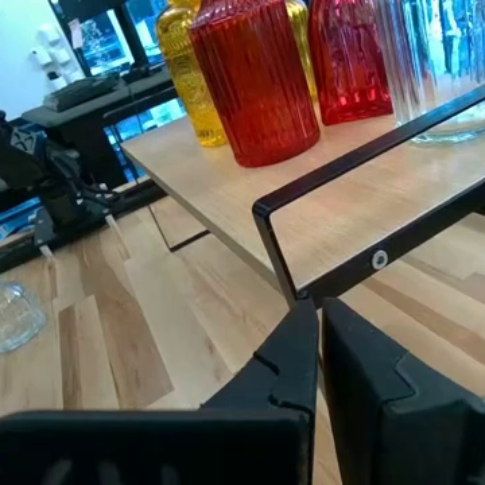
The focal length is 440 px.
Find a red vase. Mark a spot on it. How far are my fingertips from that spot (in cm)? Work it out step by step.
Where the fingertips would meet: at (318, 318), depth ≈ 10.9 cm
Red vase: at (241, 34), depth ≈ 24.5 cm
Forward = object depth - fingertip depth = 24.5 - 10.9 = 13.6 cm
Right of the fingertips ≈ -3.0 cm
Down from the fingertips ≈ -13.6 cm
Distance = √(forward² + right² + down²) = √(13.6² + (-3.0)² + (-13.6)²) = 19.5 cm
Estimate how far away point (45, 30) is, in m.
2.54
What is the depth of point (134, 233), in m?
0.65
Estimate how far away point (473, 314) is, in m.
0.32
